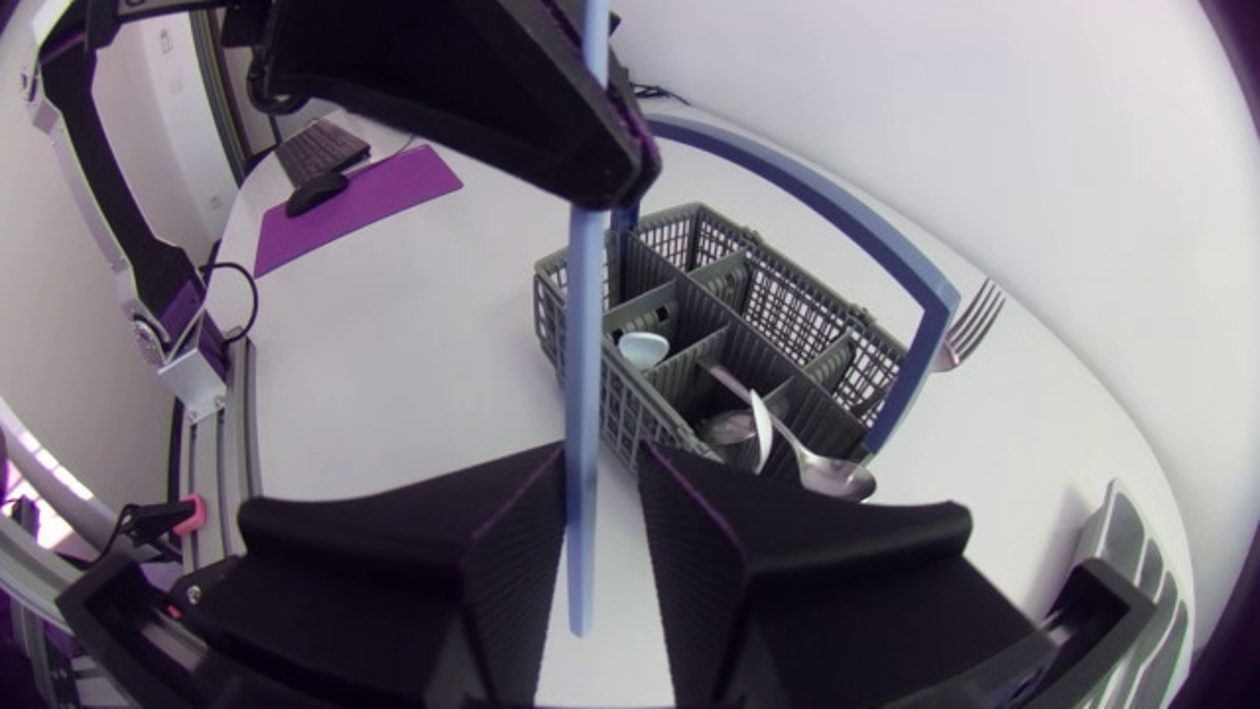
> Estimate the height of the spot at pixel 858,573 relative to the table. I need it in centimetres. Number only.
24.9
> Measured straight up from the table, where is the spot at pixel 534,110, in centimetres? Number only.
27.4
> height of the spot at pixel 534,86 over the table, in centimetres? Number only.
27.8
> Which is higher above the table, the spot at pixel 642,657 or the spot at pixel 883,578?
spot at pixel 883,578
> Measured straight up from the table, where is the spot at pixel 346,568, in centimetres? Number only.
24.6
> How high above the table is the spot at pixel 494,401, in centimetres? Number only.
0.0
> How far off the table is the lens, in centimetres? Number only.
29.5
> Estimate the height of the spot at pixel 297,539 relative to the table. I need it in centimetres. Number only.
24.9
